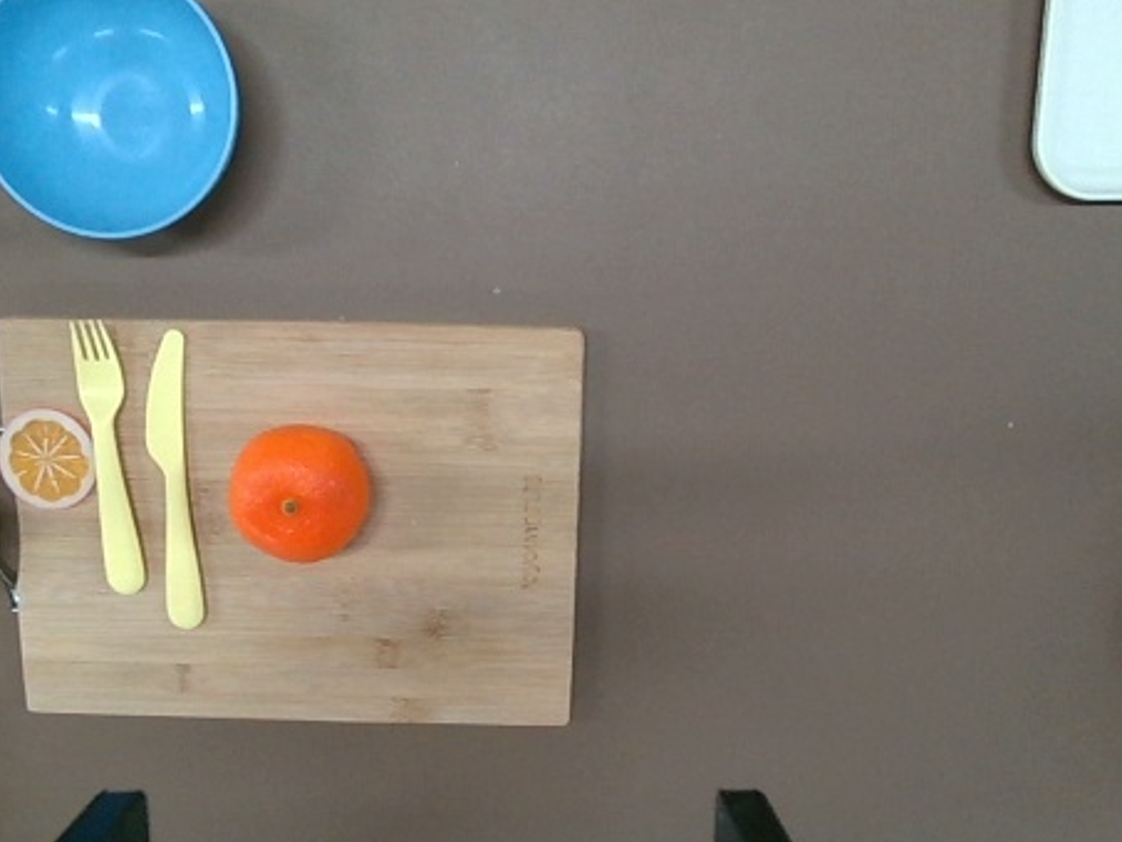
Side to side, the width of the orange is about 7.5cm.
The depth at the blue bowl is 51.4cm.
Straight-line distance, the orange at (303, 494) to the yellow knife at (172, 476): 10.2cm.
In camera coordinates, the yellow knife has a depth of 55.1cm.
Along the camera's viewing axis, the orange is 49.7cm out.
